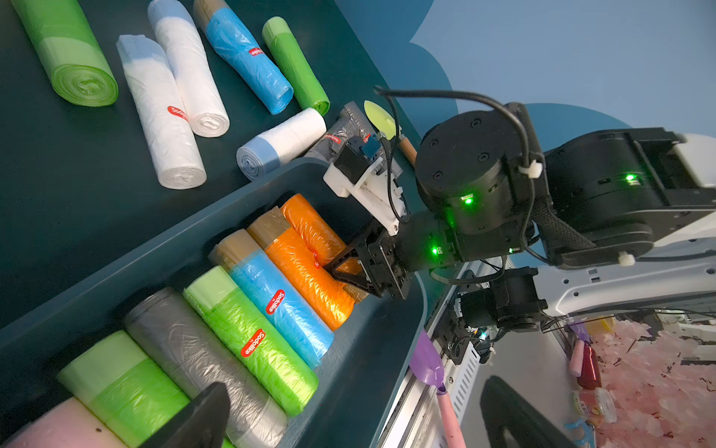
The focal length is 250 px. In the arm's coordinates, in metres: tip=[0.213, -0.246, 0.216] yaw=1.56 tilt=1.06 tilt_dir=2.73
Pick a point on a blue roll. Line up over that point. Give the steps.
Blue roll: pixel (254, 273)
Where the gripper would land: (247, 377)
Error right in the picture ~ -0.010 m (measured parallel to the ground, though from here the point appears right of the landing spot)
Error up in the picture ~ 0.083 m
Picture right, in the arm's axes = (cos(yaw), sin(yaw)) = (cos(1.56), sin(1.56)) = (0.011, 1.000)
Picture up, in the arm's axes = (-sin(yaw), cos(yaw)) = (-1.000, 0.011)
Move = error right * picture right + error up * picture up = -0.010 * (0.011, 1.000) + 0.083 * (-1.000, 0.011) = (-0.083, -0.009) m
Target = tip + move = (0.213, -0.246) + (-0.083, -0.009) = (0.130, -0.255) m
Length of the move = sqrt((-0.083)**2 + (-0.009)**2) = 0.083 m
Already lined up (within 0.02 m)? 0.083 >= 0.02, so no
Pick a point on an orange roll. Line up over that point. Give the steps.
Orange roll: pixel (279, 240)
Where the gripper would land: (247, 377)
Error right in the picture ~ 0.011 m
Error up in the picture ~ 0.122 m
Picture right, in the arm's axes = (cos(yaw), sin(yaw)) = (cos(1.56), sin(1.56)) = (0.011, 1.000)
Picture up, in the arm's axes = (-sin(yaw), cos(yaw)) = (-1.000, 0.011)
Move = error right * picture right + error up * picture up = 0.011 * (0.011, 1.000) + 0.122 * (-1.000, 0.011) = (-0.122, 0.012) m
Target = tip + move = (0.213, -0.246) + (-0.122, 0.012) = (0.091, -0.234) m
Length of the move = sqrt((-0.122)**2 + 0.012**2) = 0.123 m
Already lined up (within 0.02 m)? 0.123 >= 0.02, so no
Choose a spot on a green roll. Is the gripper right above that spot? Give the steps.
Green roll: pixel (214, 296)
Where the gripper would land: (247, 377)
Error right in the picture ~ -0.039 m
Error up in the picture ~ 0.059 m
Picture right, in the arm's axes = (cos(yaw), sin(yaw)) = (cos(1.56), sin(1.56)) = (0.011, 1.000)
Picture up, in the arm's axes = (-sin(yaw), cos(yaw)) = (-1.000, 0.011)
Move = error right * picture right + error up * picture up = -0.039 * (0.011, 1.000) + 0.059 * (-1.000, 0.011) = (-0.059, -0.038) m
Target = tip + move = (0.213, -0.246) + (-0.059, -0.038) = (0.154, -0.284) m
Length of the move = sqrt((-0.059)**2 + (-0.038)**2) = 0.070 m
Lined up (within 0.02 m)? 0.070 >= 0.02, so no
